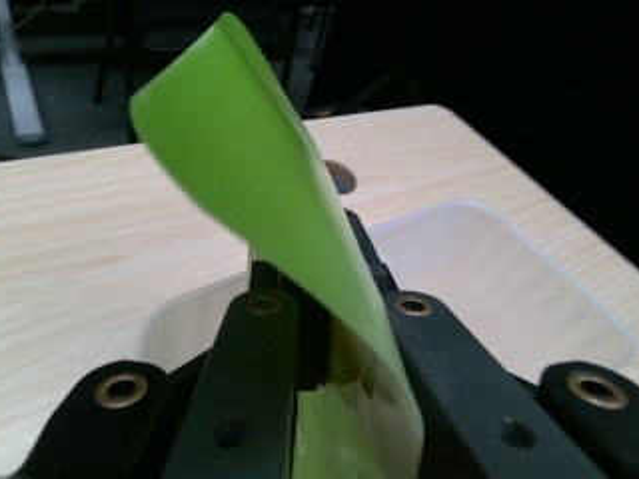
Query: How far off is the point at x=402, y=198 from whoever took this picture? Answer in a sentence.
Result: It's roughly 422 mm from the lens.
Query: What's the z-distance of the point at x=18, y=170 from the camera? Tell me briefly.
Result: Roughly 306 mm from the viewpoint.
Query: In this image, is the point at x=584, y=202 over 400 mm away from the camera? Return a boolean.
Result: true
Query: Which object, the point at x=46, y=216 or the point at x=268, y=418, has more distance to the camera? Answer in a sentence.
Result: The farther one is the point at x=46, y=216.
Query: Camera distance of the point at x=12, y=254? Tell me briefly.
Result: Estimated at 262 mm.
Query: distance camera the point at x=16, y=220
Tell me briefly.
Result: About 278 mm from the camera.
Query: In three-dimensional space, how far apart are the point at x=268, y=418 and the point at x=16, y=220? Tell me briefly.
Result: Estimated: 303 mm.
